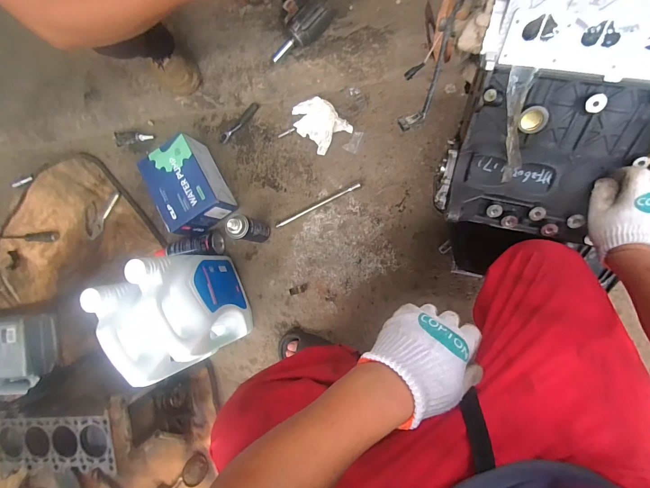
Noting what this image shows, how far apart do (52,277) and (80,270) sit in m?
0.10

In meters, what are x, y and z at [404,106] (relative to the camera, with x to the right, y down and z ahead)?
(0.204, -0.353, 0.811)

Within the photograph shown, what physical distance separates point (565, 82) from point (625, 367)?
0.41 m

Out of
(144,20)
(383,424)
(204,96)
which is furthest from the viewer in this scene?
(204,96)

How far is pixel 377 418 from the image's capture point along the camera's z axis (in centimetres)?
27.0

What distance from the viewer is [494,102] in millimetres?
501

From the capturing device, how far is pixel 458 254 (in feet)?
2.19

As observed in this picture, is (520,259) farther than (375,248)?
No

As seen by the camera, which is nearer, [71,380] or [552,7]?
[552,7]

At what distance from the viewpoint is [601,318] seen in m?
0.44

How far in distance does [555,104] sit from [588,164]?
0.12 meters

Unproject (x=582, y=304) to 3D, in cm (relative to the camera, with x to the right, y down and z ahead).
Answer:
(36.5, 8.6, 44.8)

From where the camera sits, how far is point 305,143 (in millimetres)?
847

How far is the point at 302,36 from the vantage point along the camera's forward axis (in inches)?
30.33

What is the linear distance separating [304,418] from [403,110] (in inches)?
29.73

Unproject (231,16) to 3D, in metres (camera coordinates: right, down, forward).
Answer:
(-0.257, -0.623, 0.865)

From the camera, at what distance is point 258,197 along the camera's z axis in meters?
0.88

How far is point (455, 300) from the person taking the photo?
76.1 centimetres

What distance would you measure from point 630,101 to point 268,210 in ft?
2.42

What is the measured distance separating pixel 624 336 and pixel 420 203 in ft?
1.47

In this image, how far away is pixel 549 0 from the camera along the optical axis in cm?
42.1

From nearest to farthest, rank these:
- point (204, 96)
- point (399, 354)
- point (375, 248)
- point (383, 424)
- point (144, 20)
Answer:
point (383, 424), point (399, 354), point (144, 20), point (375, 248), point (204, 96)

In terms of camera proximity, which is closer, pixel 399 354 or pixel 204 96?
pixel 399 354
